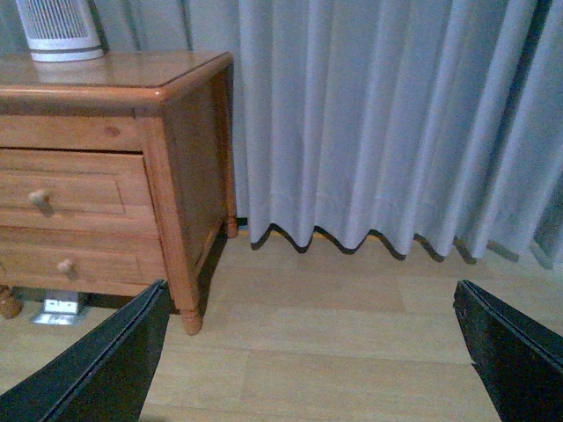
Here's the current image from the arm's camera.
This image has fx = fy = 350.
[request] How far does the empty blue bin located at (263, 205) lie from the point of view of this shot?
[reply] Not visible.
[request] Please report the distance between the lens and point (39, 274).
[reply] 643 mm.
